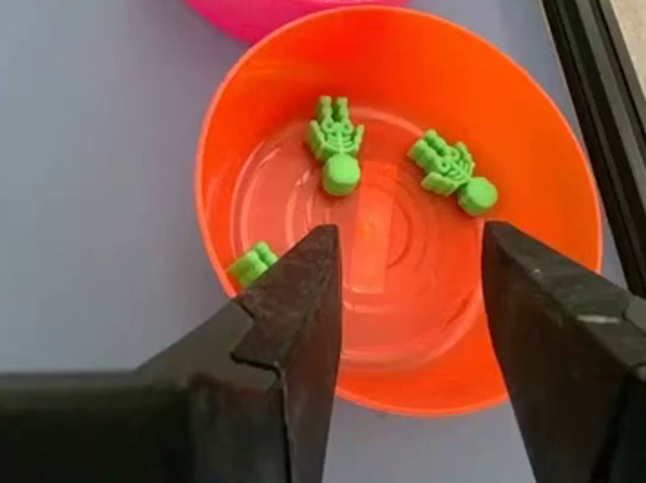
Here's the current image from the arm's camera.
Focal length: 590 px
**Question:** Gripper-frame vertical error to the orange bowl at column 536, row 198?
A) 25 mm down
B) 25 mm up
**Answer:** A

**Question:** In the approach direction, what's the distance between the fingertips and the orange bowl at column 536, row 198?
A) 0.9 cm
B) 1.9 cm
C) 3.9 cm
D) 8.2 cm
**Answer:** D

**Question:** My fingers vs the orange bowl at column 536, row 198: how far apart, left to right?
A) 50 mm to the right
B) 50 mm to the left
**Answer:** A

